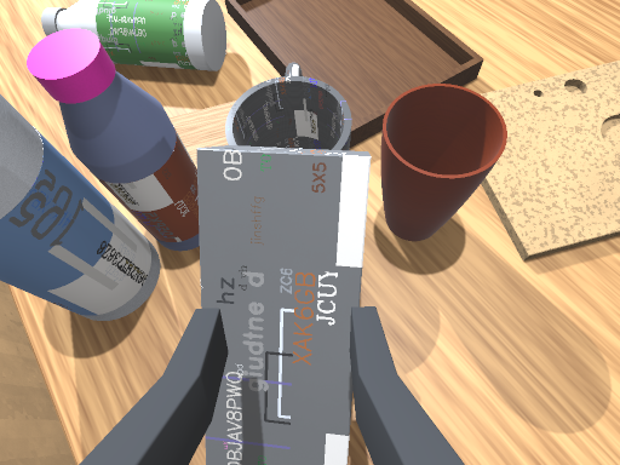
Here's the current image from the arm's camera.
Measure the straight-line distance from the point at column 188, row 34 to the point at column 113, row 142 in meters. 0.177 meters
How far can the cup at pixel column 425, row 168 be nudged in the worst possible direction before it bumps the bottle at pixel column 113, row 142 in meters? 0.110 meters
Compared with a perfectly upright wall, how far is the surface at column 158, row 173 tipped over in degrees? 0°
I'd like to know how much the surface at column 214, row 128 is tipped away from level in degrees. 0°
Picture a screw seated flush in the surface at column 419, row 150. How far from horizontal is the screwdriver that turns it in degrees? 7°
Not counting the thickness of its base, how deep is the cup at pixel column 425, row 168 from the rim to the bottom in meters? 0.089 meters
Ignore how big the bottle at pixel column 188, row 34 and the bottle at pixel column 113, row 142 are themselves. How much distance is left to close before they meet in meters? 0.112 meters
